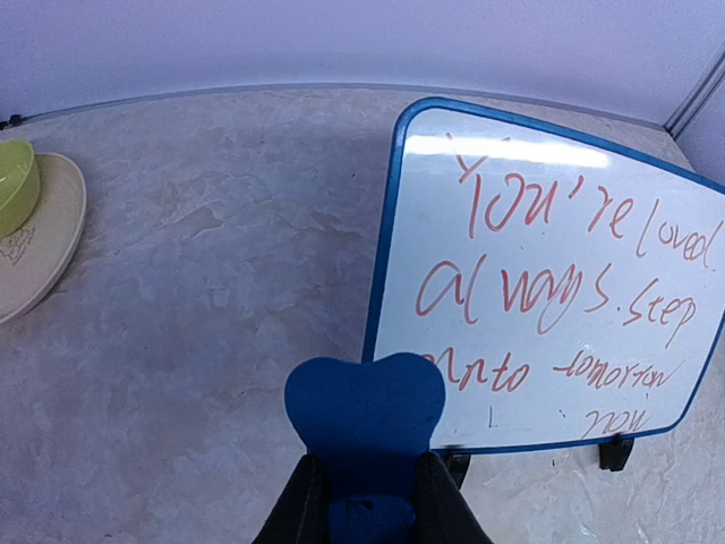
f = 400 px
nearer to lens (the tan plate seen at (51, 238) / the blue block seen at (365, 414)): blue block
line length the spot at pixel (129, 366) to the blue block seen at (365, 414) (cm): 24.6
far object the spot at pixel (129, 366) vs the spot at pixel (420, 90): spot at pixel (420, 90)
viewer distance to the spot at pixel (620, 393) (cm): 24.2
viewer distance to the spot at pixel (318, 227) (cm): 34.3
